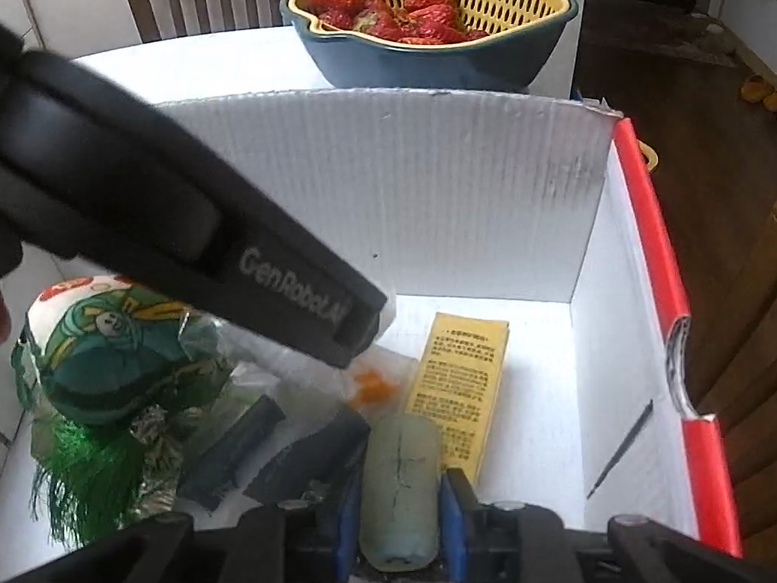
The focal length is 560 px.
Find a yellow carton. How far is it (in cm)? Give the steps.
Pixel: (454, 389)
Edges: (412, 385), (494, 404)
Size in the image = √((494 - 412)² + (404 - 385)²) = 84 px
Real size ≈ 3.1 cm
Distance = focal length × real size / size in the image = 560 × 3.1 / 84 = 20.7 cm
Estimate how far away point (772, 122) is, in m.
1.747
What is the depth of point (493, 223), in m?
0.232
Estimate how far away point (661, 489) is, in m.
0.132
